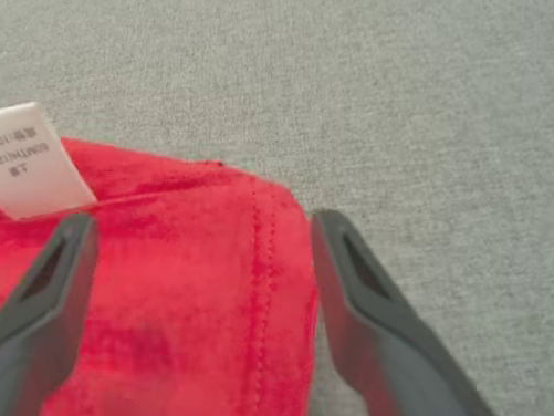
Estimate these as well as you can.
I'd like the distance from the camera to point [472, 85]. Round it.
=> That's 0.20 m.
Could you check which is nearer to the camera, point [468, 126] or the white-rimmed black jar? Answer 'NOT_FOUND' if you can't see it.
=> NOT_FOUND
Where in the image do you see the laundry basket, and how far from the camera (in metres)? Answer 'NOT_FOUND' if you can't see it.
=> NOT_FOUND
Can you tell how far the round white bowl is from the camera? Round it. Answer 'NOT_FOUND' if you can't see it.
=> NOT_FOUND
